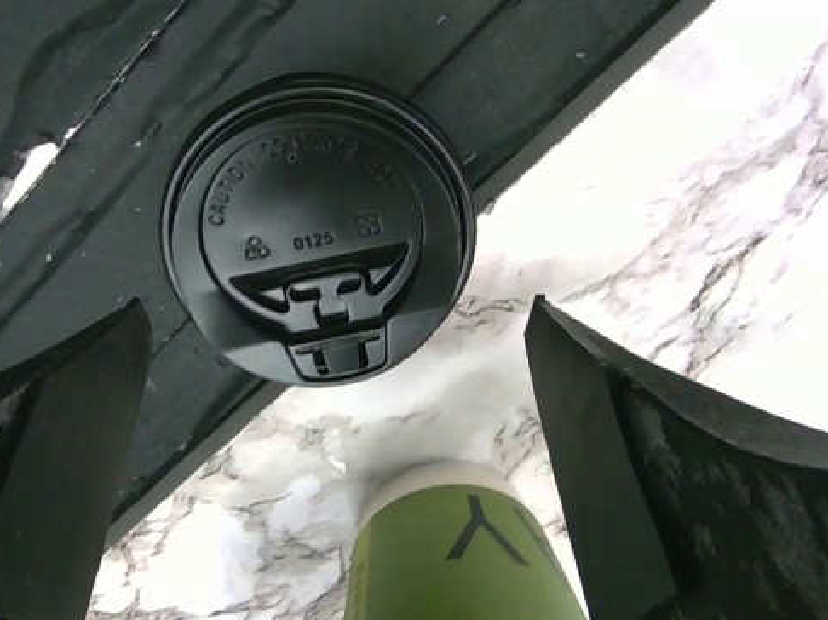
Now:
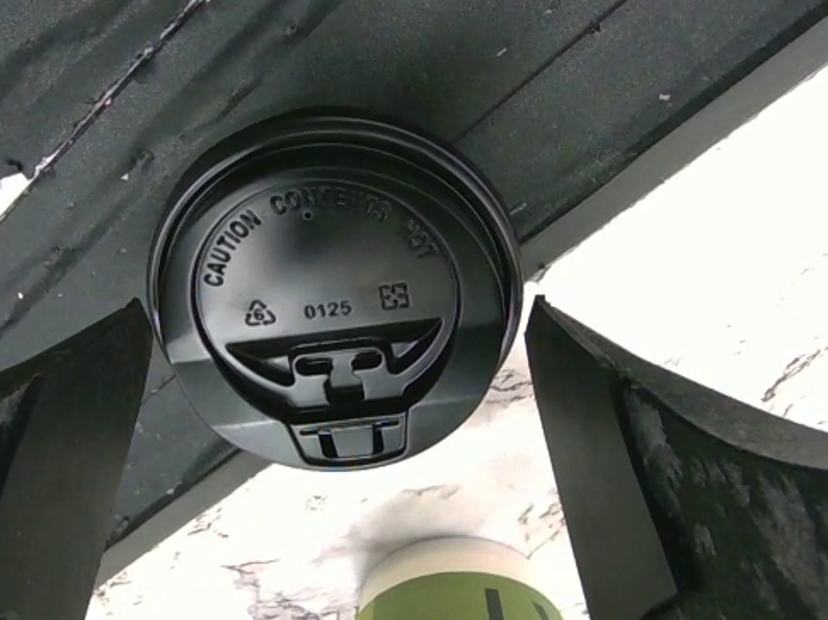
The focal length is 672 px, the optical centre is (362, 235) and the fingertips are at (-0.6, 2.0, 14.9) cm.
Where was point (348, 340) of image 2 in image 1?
[332, 268]
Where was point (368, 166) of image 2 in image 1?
[339, 113]
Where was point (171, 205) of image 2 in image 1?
[177, 164]
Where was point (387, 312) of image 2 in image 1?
[363, 239]
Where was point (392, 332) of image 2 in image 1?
[369, 258]
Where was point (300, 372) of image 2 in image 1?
[293, 299]
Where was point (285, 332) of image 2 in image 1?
[278, 264]
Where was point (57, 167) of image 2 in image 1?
[80, 139]
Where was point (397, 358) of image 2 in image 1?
[375, 283]
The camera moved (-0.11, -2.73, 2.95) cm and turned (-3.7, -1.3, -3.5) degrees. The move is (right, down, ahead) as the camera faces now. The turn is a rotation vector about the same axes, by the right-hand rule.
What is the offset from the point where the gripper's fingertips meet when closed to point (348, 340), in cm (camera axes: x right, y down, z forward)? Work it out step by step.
Match in image 1: (332, 268)
Lens distortion: small
With the camera's turn undone = (332, 268) rotated by (3.7, 1.3, 3.5) degrees = (347, 223)
Shift in y = 223 - 340 = -117 px
Pixels from centre = 223 - 235 = -12 px
Depth = (focal length * move down - pixels from centre * move ahead) / shift = (672 * (-2.73) - (-12) * 2.95) / (-117) = (-1834.56 - (-35.4)) / (-117) = -1799.16 / (-117) = 15.4 cm
Right of the camera = (x - centre x) * depth / focal length = (348 - 362) * 15.4 / 672 = -0.3 cm
Down from the camera = (y - centre y) * depth / focal length = (340 - 235) * 15.4 / 672 = 2.4 cm
From the fingertips = (right, down, depth) - fingertips = (-0.3, 2.4, 15.4) - (-0.6, 2.0, 14.9) = (0.3, 0.4, 0.5) cm
If I closed now, would that point be between the fingertips? yes
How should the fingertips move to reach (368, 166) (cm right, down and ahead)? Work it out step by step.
Match in image 1: (339, 113)
Lens distortion: small
With the camera's turn undone = (339, 113) rotated by (3.7, 1.3, 3.5) degrees = (363, 67)
Shift in y = 67 - 166 = -99 px
Pixels from centre = 67 - 235 = -168 px
Depth = (focal length * move down - pixels from centre * move ahead) / shift = (672 * (-2.73) - (-168) * 2.95) / (-99) = (-1834.56 - (-495.6)) / (-99) = -1338.96 / (-99) = 13.5 cm
Right of the camera = (x - centre x) * depth / focal length = (368 - 362) * 13.5 / 672 = 0.1 cm
Down from the camera = (y - centre y) * depth / focal length = (166 - 235) * 13.5 / 672 = -1.4 cm
From the fingertips = (right, down, depth) - fingertips = (0.1, -1.4, 13.5) - (-0.6, 2.0, 14.9) = (0.7, -3.4, -1.4) cm
If I closed now, would that point be between the fingertips? no
